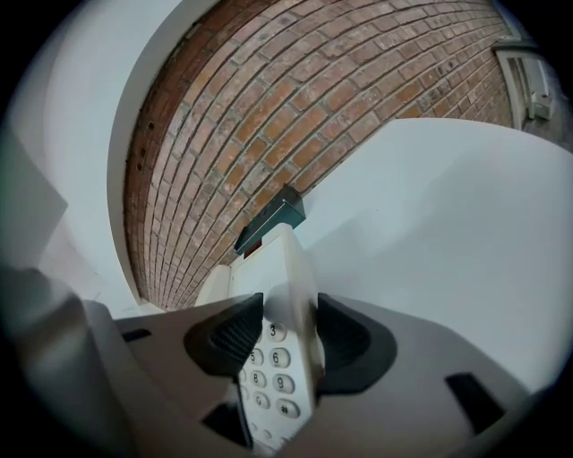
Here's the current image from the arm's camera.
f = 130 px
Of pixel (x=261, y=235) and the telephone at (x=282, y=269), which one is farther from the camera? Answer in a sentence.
My answer is pixel (x=261, y=235).
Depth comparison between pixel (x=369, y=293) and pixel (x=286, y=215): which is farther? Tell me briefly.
Pixel (x=286, y=215).
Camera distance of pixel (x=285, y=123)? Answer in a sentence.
Its depth is about 334mm.
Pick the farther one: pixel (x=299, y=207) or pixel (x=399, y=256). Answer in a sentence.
It would be pixel (x=299, y=207).
